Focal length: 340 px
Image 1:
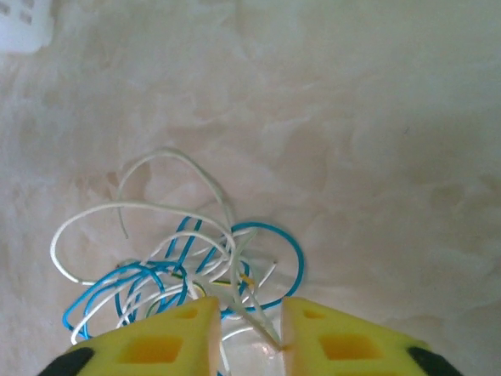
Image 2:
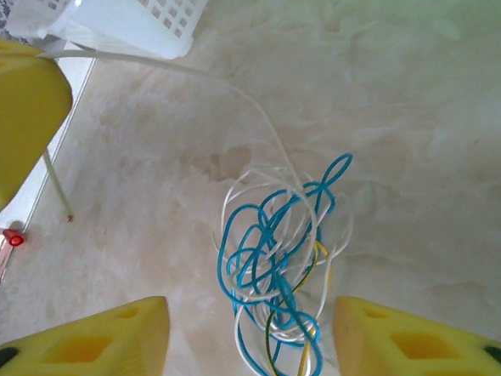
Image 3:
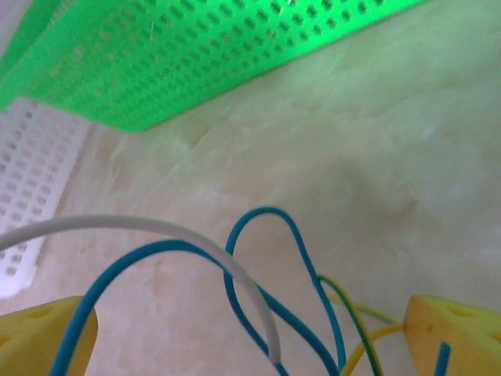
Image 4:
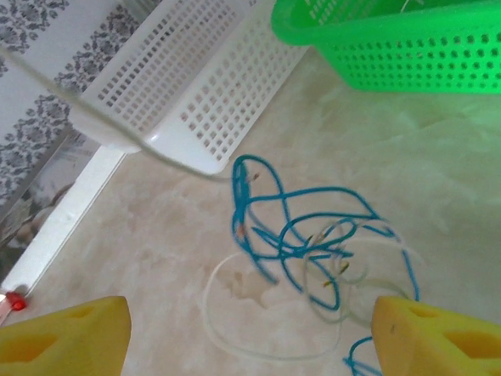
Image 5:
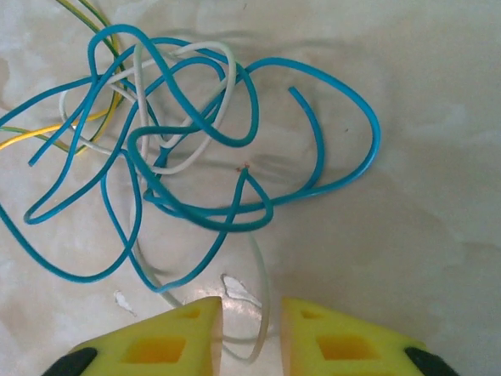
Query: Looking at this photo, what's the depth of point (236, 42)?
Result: It's about 102 millimeters away.
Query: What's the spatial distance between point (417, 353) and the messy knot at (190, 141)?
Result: I'd say 85 millimeters.
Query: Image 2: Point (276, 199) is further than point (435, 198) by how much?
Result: by 54 millimeters
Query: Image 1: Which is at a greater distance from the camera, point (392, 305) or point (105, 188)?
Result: My answer is point (105, 188).
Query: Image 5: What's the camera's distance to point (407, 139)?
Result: Roughly 83 millimeters from the viewpoint.
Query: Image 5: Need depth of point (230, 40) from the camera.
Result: Around 103 millimeters.
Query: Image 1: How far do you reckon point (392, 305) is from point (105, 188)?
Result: Looks like 165 millimeters.
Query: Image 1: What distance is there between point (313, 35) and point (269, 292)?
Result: Best guess: 101 millimeters.
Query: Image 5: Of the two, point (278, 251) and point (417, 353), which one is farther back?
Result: It's point (278, 251).
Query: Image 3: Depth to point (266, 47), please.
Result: Point (266, 47) sits about 170 millimeters away.
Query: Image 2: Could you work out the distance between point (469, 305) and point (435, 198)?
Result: The distance is about 44 millimeters.
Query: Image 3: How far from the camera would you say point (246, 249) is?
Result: The camera is 157 millimeters from point (246, 249).
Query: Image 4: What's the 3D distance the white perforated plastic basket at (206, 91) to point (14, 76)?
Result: I get 517 millimeters.
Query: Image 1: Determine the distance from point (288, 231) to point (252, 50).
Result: Close to 77 millimeters.
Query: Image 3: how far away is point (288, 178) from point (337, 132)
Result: Around 30 millimeters.
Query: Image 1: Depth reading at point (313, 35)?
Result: Estimated at 126 millimeters.
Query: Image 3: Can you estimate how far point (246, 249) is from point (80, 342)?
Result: 83 millimeters or so.
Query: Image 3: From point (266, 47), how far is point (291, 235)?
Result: Around 96 millimeters, point to point.
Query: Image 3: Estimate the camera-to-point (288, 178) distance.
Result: Approximately 159 millimeters.
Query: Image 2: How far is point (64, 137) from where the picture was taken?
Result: Point (64, 137) sits about 453 millimeters away.
